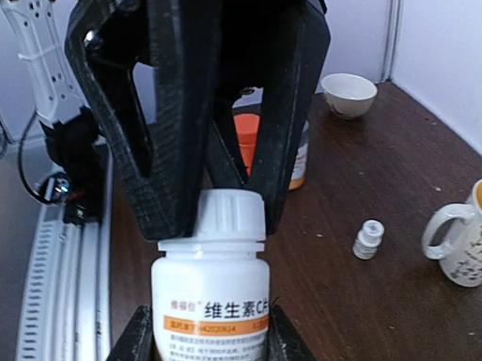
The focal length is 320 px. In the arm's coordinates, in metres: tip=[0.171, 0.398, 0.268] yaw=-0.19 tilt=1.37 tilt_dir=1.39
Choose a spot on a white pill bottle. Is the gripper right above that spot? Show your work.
White pill bottle: pixel (213, 306)
Spot straight below the gripper: (213, 322)
Gap right in the image ≈ 0.003 m
Gap up in the image ≈ -0.010 m, ignoring height (the point only appears above the landing spot because of the viewpoint)
Image right, in the arm's axes = (cos(yaw), sin(yaw)) = (cos(-0.19), sin(-0.19)) = (0.982, -0.189)
Image up, in the arm's axes = (-sin(yaw), cos(yaw)) = (0.189, 0.982)
Move = gap right * image right + gap up * image up = 0.003 * (0.982, -0.189) + (-0.010) * (0.189, 0.982) = (0.001, -0.010) m
New position = tip + move = (0.171, 0.398) + (0.001, -0.010) = (0.172, 0.388) m
Distance to move = sqrt(0.001^2 + (-0.010)^2) = 0.010 m
Lined up (within 0.02 m)? 0.010 < 0.02, so yes
